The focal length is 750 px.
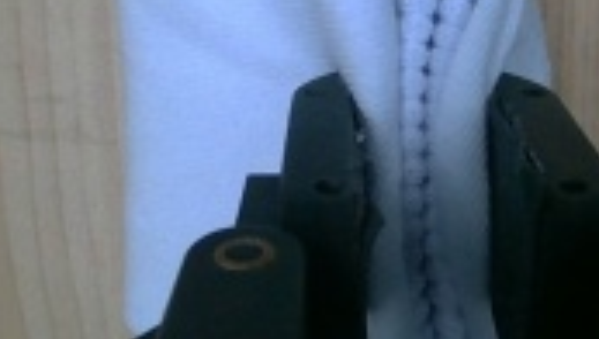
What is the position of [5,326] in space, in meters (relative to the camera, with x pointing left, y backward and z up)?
(0.071, -0.191, -0.038)

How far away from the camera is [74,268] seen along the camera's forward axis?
0.602 feet

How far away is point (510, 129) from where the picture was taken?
0.089 m

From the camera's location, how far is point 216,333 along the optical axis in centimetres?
6.3

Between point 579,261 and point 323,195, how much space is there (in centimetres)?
2.7

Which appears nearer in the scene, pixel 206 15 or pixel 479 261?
pixel 479 261

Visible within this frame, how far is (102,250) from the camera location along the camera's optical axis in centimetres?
18.1

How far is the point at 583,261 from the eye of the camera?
0.077 m

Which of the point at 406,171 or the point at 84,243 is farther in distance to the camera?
the point at 84,243

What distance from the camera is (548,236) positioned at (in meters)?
0.077

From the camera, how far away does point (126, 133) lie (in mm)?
172

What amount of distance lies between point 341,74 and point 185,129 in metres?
0.052

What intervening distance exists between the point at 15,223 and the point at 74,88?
37mm

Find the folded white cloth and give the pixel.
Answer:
(299, 57)

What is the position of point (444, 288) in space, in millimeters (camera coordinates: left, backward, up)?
(-19, -99, -15)

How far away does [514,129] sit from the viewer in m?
0.088

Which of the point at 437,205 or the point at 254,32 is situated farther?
the point at 254,32
